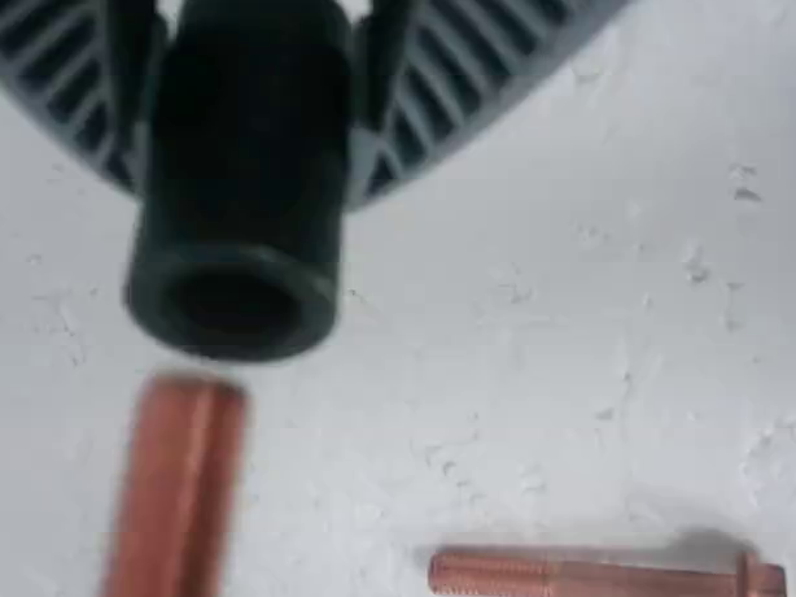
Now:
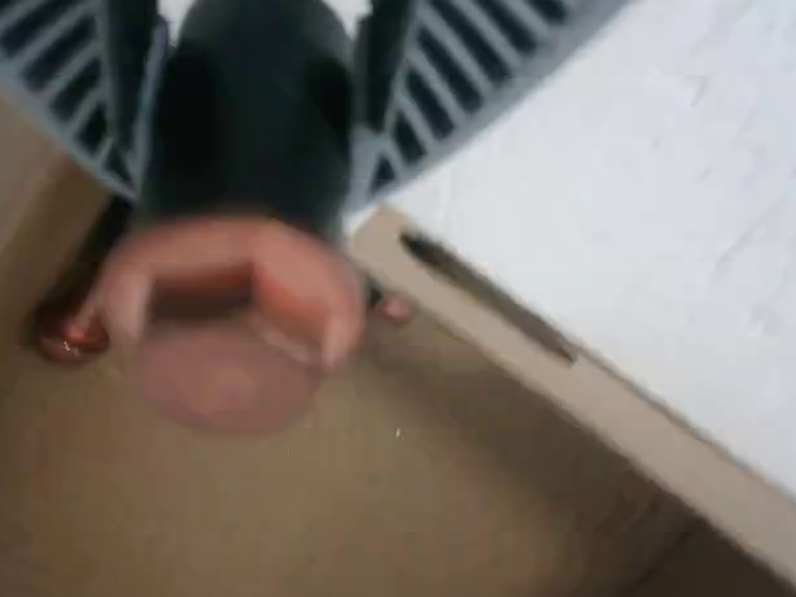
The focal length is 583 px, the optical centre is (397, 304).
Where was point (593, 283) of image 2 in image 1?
out of view
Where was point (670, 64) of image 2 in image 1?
out of view
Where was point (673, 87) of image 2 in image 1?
out of view
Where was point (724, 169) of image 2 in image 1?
out of view
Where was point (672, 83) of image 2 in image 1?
out of view
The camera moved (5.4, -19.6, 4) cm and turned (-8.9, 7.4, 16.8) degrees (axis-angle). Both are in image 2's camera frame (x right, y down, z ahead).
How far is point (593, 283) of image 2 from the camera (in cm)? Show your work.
Match in image 1: out of view, so can't triangulate
Depth by eye: about 29.8 cm
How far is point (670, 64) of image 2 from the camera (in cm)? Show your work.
Match in image 1: out of view, so can't triangulate
Depth by eye: about 31.4 cm
